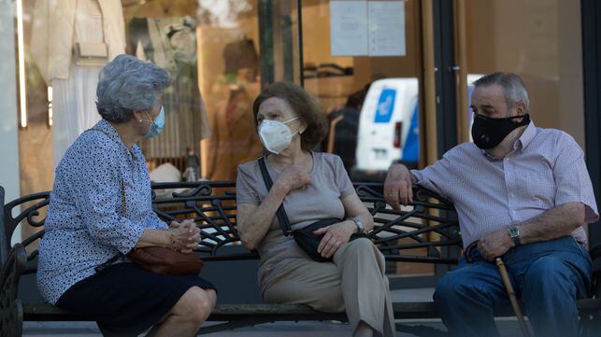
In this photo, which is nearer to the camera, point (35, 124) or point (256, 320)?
point (256, 320)

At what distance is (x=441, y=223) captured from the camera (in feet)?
29.7

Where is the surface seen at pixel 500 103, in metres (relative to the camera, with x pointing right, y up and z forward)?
(0.90, 0.29, 8.33)

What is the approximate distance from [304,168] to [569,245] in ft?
4.02

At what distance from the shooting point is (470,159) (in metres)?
8.54

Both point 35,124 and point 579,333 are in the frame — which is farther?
point 35,124

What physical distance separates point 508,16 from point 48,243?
651 cm

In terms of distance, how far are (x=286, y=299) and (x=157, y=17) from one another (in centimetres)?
472

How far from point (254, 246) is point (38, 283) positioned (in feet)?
3.44

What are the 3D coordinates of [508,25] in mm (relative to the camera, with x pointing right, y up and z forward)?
(1502, 1031, 13315)

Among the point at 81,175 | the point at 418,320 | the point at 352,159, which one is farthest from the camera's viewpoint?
the point at 352,159

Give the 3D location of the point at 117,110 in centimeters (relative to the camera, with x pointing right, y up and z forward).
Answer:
(-75, 24, 752)

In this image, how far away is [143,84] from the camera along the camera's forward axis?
7.54m

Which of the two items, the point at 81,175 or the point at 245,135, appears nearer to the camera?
the point at 81,175

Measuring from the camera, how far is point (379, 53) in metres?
12.9

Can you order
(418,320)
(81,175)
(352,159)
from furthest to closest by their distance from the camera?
(352,159)
(418,320)
(81,175)

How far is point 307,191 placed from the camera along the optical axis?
8.25m

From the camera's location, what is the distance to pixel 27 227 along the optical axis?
11.3 meters

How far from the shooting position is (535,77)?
13.4 m

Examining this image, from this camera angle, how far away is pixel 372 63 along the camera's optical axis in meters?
12.9

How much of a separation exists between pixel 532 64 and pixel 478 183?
197 inches

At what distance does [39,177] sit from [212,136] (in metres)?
1.38

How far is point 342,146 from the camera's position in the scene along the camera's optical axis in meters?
13.0
